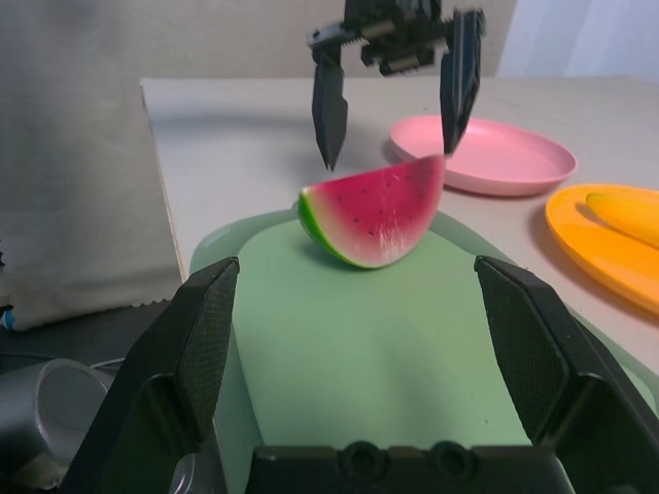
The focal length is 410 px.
the spot at pixel column 487, row 141 depth value:
0.481 m
the spot at pixel column 295, row 305 z-depth:
0.235 m
camera range to the spot at pixel column 473, row 150:
0.458 m
farther target (the spot at pixel column 309, row 239, the spot at pixel column 186, row 399):
the spot at pixel column 309, row 239
